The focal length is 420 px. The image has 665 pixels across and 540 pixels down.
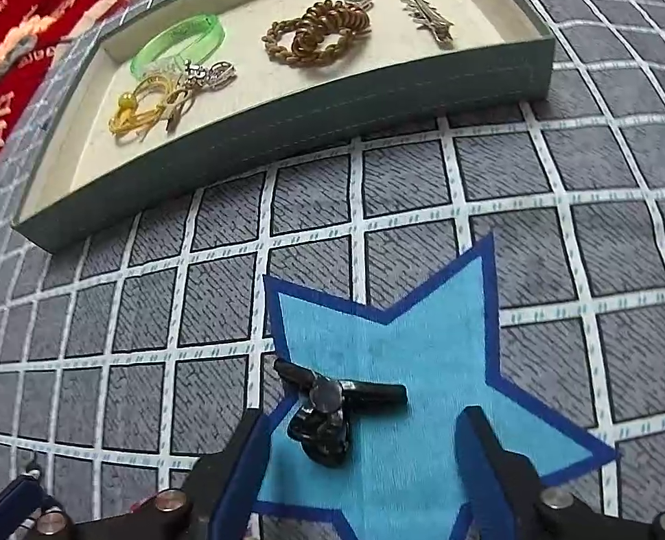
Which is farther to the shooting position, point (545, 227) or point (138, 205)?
point (138, 205)

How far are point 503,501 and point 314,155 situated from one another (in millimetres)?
157

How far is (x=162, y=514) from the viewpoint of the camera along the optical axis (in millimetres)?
69

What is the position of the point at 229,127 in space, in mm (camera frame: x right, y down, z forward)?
(-43, -60, 166)

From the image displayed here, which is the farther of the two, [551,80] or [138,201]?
[138,201]

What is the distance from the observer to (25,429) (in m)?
0.170

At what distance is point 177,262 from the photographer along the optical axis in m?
0.181

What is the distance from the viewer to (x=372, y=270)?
5.94 inches

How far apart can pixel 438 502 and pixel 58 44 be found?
4.384 ft

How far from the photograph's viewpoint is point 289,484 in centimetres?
12.5

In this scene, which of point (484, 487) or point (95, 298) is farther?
point (95, 298)

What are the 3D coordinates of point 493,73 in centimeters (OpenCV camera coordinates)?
(6.4, -8.3, 15.3)

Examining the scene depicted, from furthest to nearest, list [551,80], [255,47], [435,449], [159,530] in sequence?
[255,47] > [551,80] > [435,449] > [159,530]

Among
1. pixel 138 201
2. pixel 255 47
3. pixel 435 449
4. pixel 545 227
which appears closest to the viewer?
pixel 435 449

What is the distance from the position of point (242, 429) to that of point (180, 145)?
124mm

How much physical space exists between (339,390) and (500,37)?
19.9cm

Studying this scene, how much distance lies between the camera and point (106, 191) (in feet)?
0.604

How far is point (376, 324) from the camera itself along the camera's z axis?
14.1 cm

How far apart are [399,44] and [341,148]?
80mm

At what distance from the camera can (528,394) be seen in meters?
0.117

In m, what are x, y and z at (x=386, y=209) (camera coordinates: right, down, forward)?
(0.020, -0.023, 0.160)

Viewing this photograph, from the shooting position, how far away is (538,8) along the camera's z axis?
201 mm
